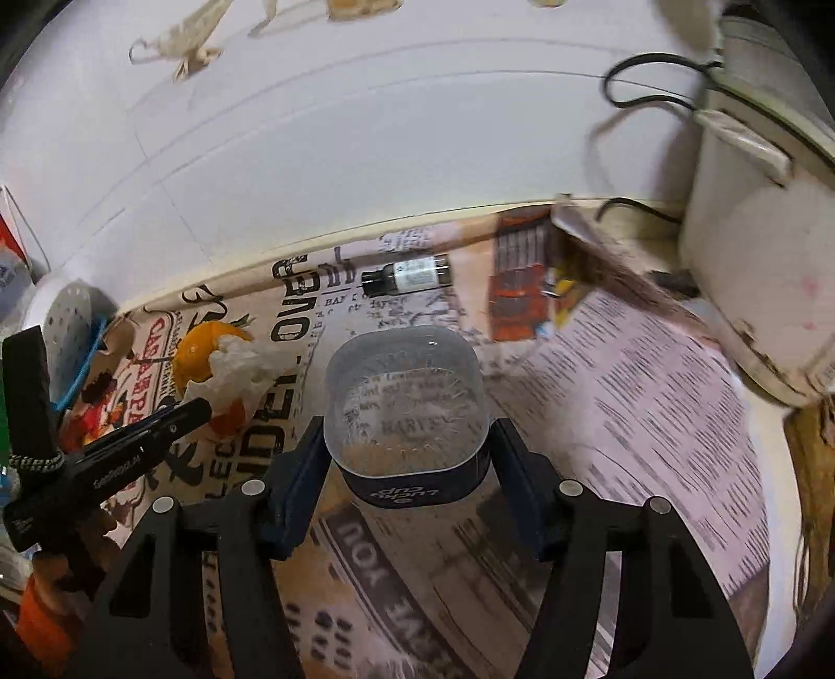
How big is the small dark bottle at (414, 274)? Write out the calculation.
Physical span ≈ 7.6 cm
Edge pixels: (363, 285), (450, 268)
Span in the image = √((450 − 363)² + (285 − 268)²) = 89 px
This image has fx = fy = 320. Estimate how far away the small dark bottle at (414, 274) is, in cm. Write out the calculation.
Depth = focal length × physical span / span in the image = 320 × 7.6 / 89 = 27.3 cm
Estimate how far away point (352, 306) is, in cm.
27.9
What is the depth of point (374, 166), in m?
0.26
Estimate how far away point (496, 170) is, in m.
0.26
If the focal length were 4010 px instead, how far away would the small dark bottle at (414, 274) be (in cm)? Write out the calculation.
Depth = focal length × physical span / span in the image = 4010 × 7.6 / 89 = 342.4 cm
